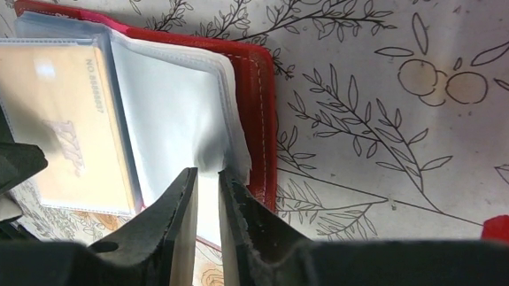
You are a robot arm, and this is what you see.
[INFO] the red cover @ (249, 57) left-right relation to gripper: Right.
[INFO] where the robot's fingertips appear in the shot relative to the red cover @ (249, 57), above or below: Below.
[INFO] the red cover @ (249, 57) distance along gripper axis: 1.2cm.
